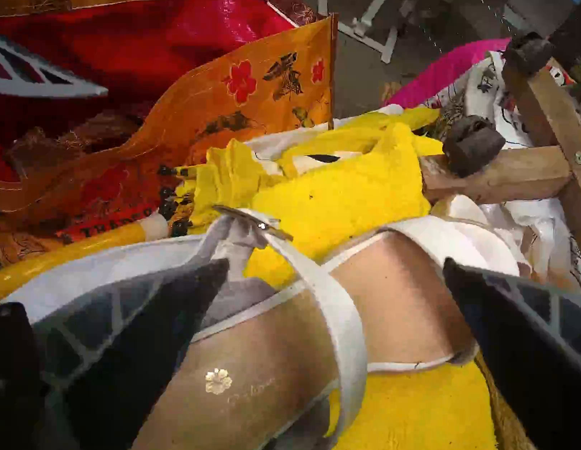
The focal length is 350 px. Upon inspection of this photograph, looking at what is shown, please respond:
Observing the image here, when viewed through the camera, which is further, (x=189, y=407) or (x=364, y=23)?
(x=364, y=23)

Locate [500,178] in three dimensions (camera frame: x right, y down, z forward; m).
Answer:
(0.188, -0.039, 0.287)

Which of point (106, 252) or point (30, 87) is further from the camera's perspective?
point (106, 252)

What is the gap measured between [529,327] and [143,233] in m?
0.236

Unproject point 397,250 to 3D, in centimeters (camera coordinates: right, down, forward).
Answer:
(6.5, 1.7, 21.2)

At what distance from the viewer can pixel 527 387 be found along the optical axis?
0.070m

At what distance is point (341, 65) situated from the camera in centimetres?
177.7

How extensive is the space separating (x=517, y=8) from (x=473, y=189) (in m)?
2.514

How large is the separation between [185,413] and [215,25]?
44.7 cm

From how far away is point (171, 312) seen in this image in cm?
9.3

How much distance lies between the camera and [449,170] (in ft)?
0.967

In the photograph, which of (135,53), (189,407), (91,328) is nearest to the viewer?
(91,328)

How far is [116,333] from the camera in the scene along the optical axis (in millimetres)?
73

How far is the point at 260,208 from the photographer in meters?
0.242

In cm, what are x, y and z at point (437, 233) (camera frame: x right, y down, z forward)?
(8.6, 0.6, 20.0)

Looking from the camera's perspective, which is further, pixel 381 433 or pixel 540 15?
pixel 540 15

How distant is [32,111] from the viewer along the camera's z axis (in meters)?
0.338

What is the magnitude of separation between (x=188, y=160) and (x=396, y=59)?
2114 millimetres

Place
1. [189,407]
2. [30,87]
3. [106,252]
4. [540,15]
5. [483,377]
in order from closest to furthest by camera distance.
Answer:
[30,87]
[189,407]
[106,252]
[483,377]
[540,15]

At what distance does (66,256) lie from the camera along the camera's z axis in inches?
8.47

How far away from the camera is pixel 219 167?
0.281 metres

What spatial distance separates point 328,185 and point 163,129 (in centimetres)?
12.7

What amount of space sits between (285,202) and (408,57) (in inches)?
88.60
